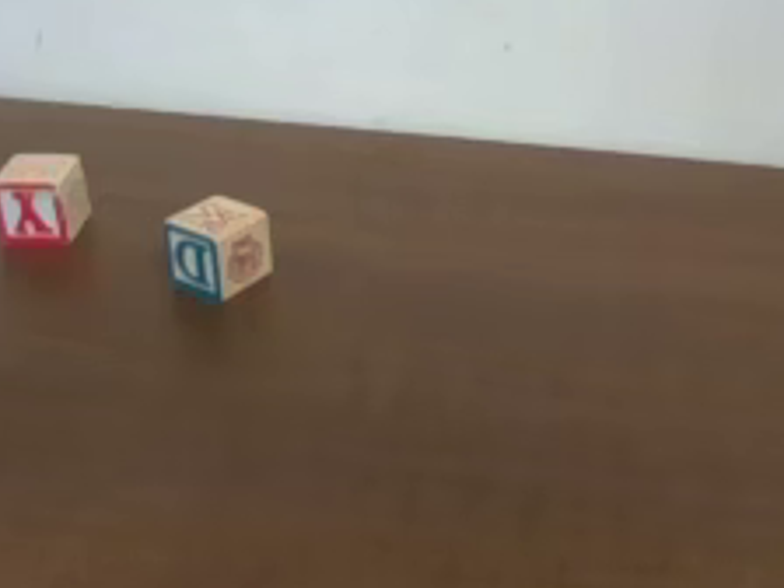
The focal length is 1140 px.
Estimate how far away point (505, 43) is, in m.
0.608
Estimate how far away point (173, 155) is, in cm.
59.1
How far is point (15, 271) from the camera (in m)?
0.479
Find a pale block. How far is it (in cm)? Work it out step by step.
Position in the image: (43, 201)
Opposite edges: (40, 155), (40, 243)
Size in the image = 243 - 155 = 88 px
True size ≈ 3.8 cm
Distance from the camera = focal length * true size / size in the image = 1140 * 3.8 / 88 = 49.2 cm
